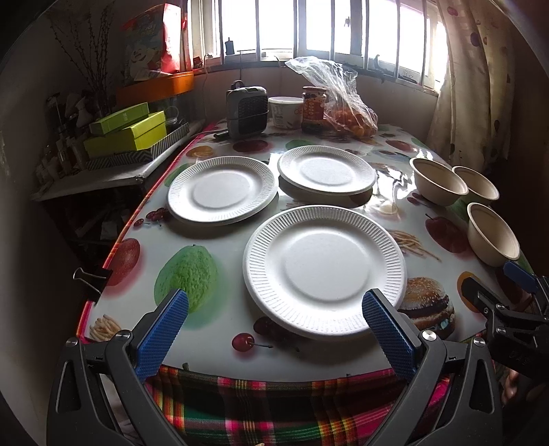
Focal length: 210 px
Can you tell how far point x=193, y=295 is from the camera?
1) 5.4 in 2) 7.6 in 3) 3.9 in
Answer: 2) 7.6 in
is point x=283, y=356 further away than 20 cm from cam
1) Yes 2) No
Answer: 2) No
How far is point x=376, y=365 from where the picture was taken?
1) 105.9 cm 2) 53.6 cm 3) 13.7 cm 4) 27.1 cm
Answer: 3) 13.7 cm
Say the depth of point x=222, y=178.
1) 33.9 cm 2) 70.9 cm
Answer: 1) 33.9 cm
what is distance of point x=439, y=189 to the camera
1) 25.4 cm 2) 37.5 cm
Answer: 1) 25.4 cm
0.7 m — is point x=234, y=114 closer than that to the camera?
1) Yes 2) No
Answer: 1) Yes
